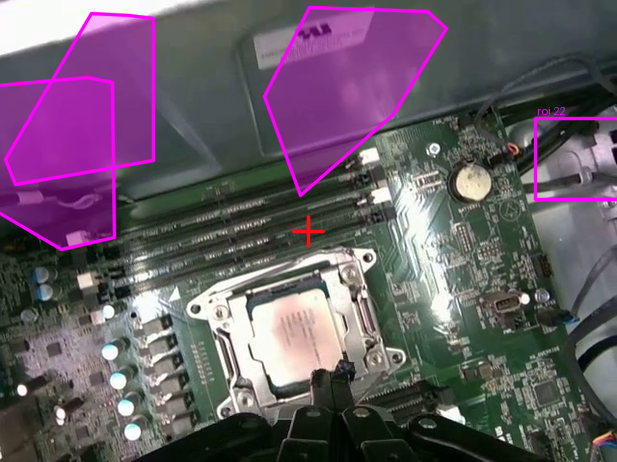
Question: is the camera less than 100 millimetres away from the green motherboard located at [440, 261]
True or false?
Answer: False.

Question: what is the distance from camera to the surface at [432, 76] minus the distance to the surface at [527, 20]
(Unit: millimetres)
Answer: Approximately 26 millimetres.

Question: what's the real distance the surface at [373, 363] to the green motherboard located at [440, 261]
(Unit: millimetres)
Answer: Approximately 66 millimetres.

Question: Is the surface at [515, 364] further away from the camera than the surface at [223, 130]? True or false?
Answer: True.

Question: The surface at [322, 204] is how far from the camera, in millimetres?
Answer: Approximately 204 millimetres.

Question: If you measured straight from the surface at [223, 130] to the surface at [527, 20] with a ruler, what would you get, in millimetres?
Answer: Approximately 112 millimetres.

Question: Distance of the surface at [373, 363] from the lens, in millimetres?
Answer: Approximately 199 millimetres.

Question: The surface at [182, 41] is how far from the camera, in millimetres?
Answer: Approximately 83 millimetres.

